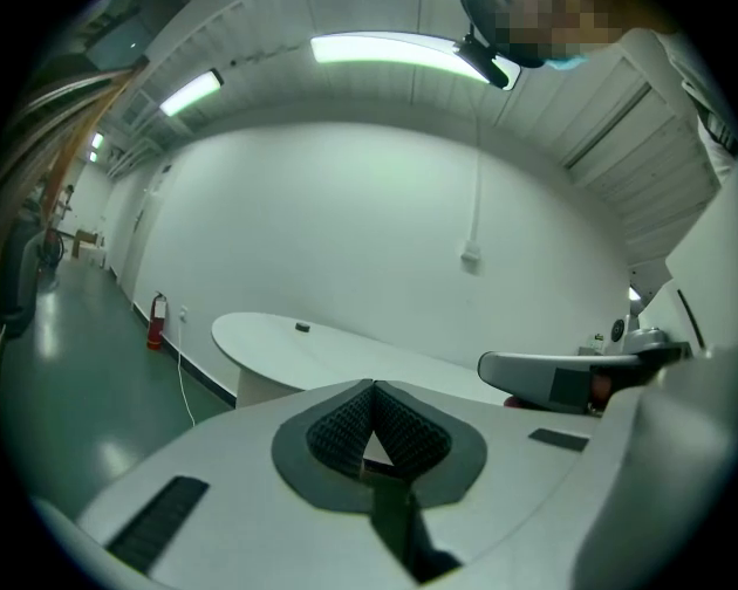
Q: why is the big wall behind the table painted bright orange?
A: it isn't orange, it's white
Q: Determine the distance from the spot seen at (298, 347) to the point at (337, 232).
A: 27.9 in
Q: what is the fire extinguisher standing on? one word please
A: floor
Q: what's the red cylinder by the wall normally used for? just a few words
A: putting out fires
